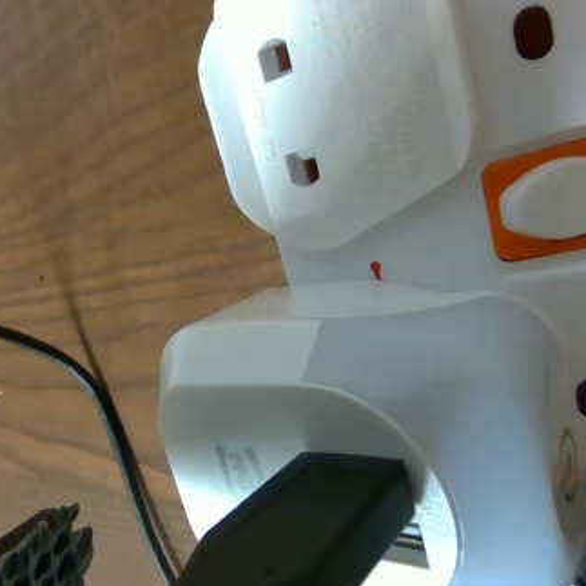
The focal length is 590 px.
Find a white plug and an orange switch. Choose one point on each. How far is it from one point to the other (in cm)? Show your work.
White plug: pixel (336, 87), depth ≈ 9.5 cm
Orange switch: pixel (554, 182), depth ≈ 8.5 cm
Difference in the image plane ≈ 3.6 cm
Depth difference = 9.5 − 8.5 = 1.0 cm
Distance = √(difference in the image plane² + depth difference²) = √(3.6² + 1.0²) = 3.7 cm
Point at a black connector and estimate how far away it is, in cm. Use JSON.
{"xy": [283, 561], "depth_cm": 5.8}
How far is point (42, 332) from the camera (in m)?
0.228
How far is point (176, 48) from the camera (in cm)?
14.6
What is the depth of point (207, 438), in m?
0.094
